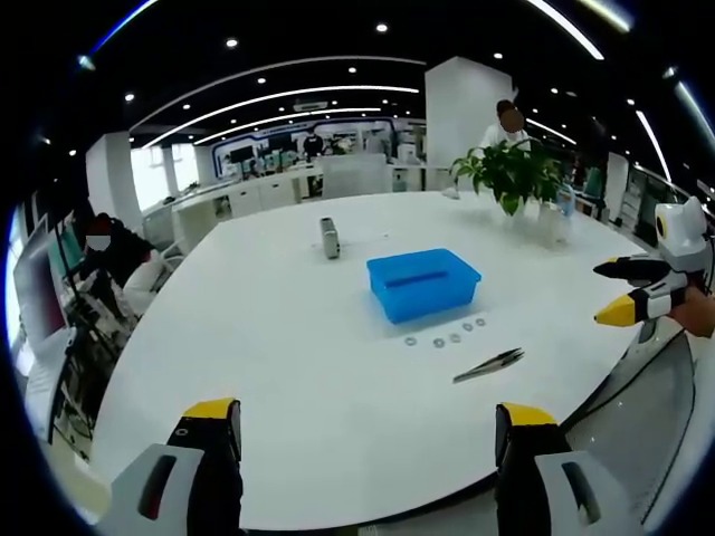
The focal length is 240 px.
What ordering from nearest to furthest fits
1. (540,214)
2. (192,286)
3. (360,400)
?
(360,400), (192,286), (540,214)

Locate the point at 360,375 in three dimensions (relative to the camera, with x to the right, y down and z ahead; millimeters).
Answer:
(-12, 107, 284)

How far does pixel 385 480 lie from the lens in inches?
6.82

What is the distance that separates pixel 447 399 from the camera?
24.6cm

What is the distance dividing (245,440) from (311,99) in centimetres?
578.5

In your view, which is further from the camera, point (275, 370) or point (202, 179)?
point (202, 179)

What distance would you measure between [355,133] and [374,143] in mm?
1747

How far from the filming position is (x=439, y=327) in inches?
13.64

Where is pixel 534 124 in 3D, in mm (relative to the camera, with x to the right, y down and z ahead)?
(3606, -3656, 3247)

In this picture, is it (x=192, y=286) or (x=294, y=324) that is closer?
(x=294, y=324)

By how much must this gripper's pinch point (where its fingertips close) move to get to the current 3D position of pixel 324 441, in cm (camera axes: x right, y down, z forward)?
(-5.2, 10.1, 9.5)

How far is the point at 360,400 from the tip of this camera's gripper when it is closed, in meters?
0.156

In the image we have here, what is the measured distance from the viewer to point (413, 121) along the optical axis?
4304 millimetres

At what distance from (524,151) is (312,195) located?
3.368 metres

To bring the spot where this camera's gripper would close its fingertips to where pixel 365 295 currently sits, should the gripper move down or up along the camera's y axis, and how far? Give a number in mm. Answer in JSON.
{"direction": "up", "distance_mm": 50}

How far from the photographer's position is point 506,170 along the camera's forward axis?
57.1 cm

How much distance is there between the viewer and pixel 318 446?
8.11 inches

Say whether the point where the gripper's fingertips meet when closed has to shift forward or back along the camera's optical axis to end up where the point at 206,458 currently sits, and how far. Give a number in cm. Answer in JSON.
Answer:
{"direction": "back", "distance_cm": 6.7}

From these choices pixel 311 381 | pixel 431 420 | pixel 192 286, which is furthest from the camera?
pixel 192 286

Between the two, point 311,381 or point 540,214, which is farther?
point 540,214

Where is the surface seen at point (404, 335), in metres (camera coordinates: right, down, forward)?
(0.051, 0.065, 0.338)

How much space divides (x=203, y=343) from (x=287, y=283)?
0.213 metres

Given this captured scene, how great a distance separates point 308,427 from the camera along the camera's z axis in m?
0.225

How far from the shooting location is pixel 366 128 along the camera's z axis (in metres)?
4.347

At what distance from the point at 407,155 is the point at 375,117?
2359mm

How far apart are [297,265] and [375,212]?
0.432 m

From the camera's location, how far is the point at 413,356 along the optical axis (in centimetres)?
30.4
